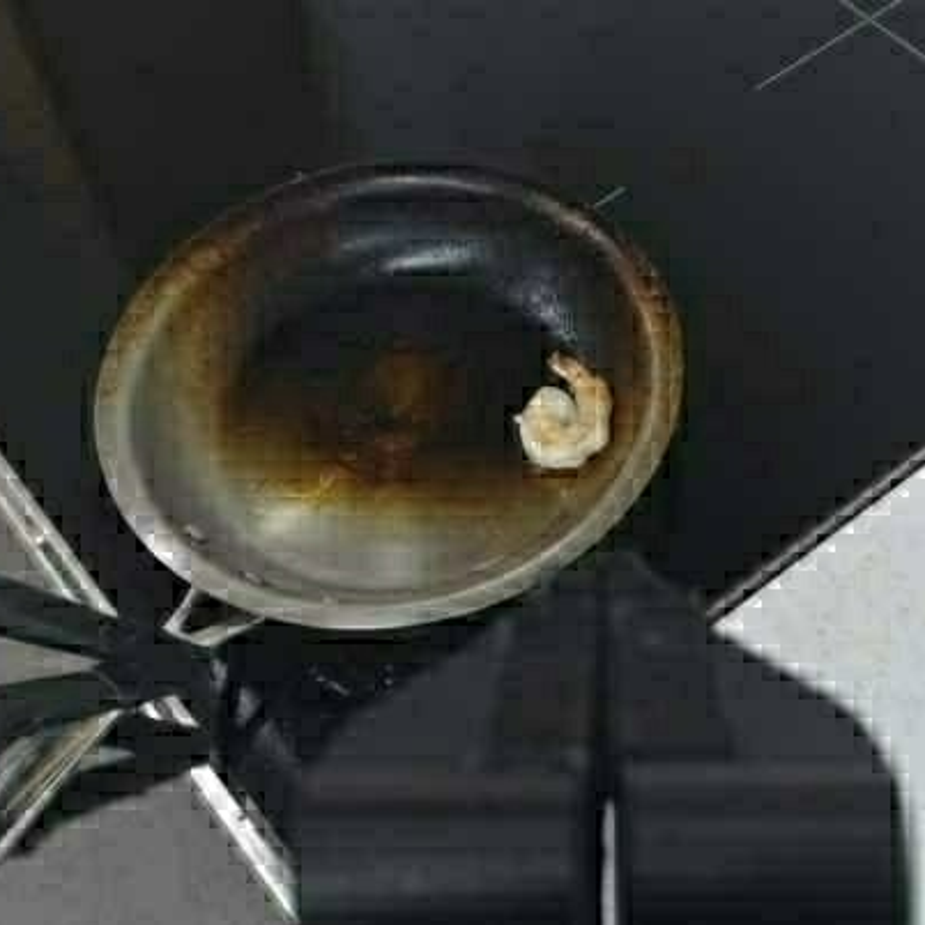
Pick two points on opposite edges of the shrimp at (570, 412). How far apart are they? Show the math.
Real size ≈ 3.7 cm
Opposite edges: (541, 465), (592, 375)
Apparent size = sqrt((592 - 541)^2 + (465 - 375)^2) = 103 px
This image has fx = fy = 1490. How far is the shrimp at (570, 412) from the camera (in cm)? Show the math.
Distance = focal length * real size / apparent size = 1490 * 3.7 / 103 = 53.5 cm
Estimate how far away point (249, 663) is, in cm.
48.4
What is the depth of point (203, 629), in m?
0.487
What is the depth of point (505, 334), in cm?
55.2
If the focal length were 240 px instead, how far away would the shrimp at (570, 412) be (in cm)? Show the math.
Distance = focal length * real size / apparent size = 240 * 3.7 / 103 = 8.6 cm
